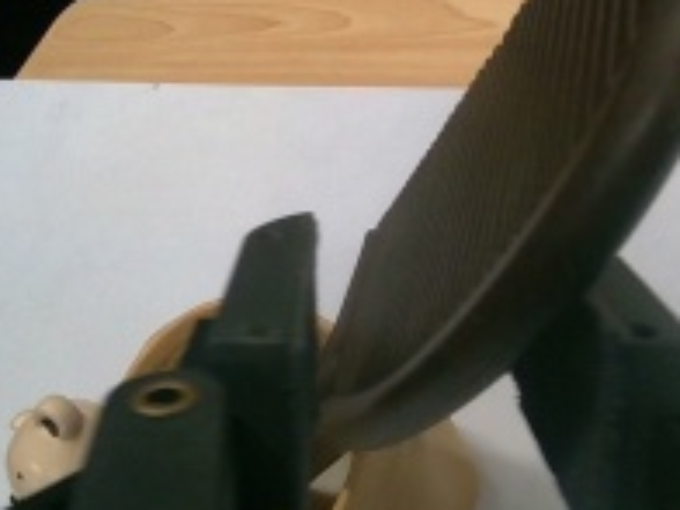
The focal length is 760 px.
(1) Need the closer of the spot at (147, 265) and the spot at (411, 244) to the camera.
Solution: The spot at (411, 244)
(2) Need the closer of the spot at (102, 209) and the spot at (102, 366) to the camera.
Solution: The spot at (102, 366)
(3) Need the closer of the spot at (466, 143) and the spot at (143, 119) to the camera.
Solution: The spot at (466, 143)
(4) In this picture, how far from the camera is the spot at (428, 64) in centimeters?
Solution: 34.6 cm
